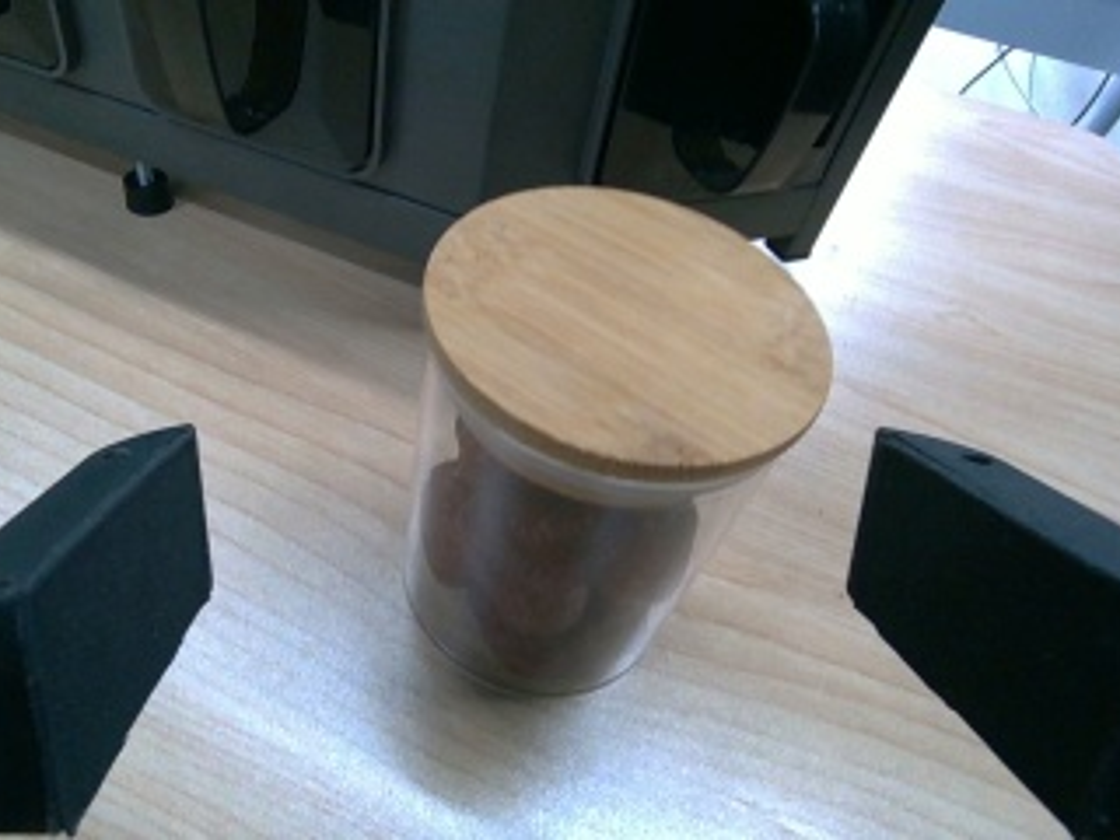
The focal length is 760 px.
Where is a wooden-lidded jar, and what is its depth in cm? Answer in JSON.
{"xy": [628, 372], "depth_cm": 11.4}
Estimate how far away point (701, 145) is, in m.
0.210
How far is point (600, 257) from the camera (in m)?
0.132
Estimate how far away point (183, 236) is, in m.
0.261
